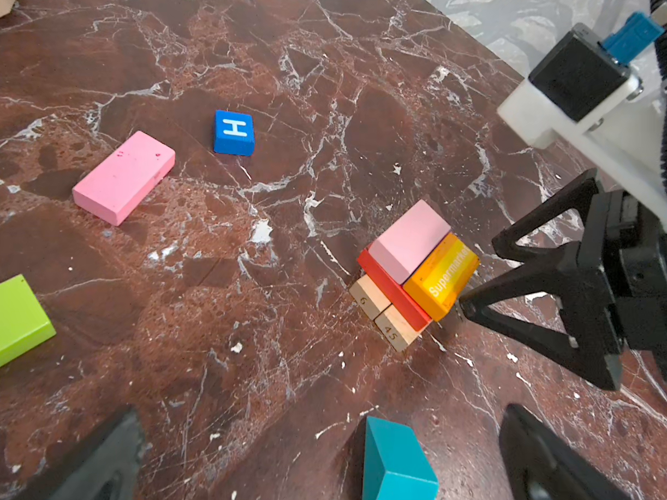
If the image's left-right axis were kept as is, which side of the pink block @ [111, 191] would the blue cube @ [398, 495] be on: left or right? right
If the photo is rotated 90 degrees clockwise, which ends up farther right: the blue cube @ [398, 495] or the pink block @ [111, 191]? the pink block
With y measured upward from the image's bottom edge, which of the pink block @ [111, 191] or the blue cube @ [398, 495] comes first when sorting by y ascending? the blue cube
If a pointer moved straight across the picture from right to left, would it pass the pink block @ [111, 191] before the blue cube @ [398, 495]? no
